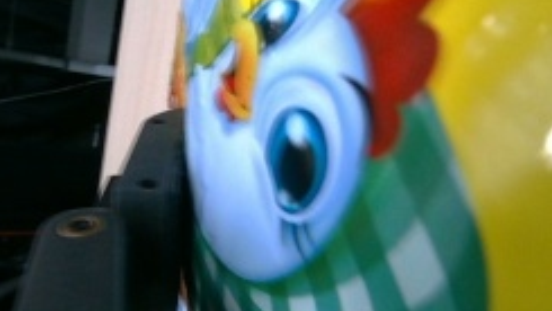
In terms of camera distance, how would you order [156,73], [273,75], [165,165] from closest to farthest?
[273,75] < [165,165] < [156,73]

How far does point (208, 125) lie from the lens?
86 mm

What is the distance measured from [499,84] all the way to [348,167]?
0.02 m

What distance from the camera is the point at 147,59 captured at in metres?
0.44

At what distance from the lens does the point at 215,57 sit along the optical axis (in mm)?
85

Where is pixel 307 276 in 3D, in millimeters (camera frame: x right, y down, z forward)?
(4, 17, 68)

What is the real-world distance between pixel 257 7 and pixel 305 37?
13 millimetres

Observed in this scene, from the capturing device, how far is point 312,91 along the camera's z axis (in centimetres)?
6.6

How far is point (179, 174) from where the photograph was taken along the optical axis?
0.315 feet

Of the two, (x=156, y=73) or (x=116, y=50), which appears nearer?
(x=156, y=73)

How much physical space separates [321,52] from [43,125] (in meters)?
1.95

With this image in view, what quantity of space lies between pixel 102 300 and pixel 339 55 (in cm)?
4.6

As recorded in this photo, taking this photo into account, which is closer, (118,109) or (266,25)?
(266,25)

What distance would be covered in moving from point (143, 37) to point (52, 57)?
123.0 centimetres

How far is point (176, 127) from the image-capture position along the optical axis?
0.367ft

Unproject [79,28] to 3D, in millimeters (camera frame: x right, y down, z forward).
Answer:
(-648, -421, 1563)

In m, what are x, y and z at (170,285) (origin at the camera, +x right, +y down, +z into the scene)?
(-0.020, 0.024, 0.091)

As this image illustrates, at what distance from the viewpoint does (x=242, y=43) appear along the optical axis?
0.08 meters

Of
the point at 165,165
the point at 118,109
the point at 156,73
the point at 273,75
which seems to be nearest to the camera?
the point at 273,75

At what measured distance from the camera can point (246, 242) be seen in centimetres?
7.7

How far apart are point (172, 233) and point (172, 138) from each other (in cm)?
2.5

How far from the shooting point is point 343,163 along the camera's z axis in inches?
2.47

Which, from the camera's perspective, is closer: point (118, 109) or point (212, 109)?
point (212, 109)
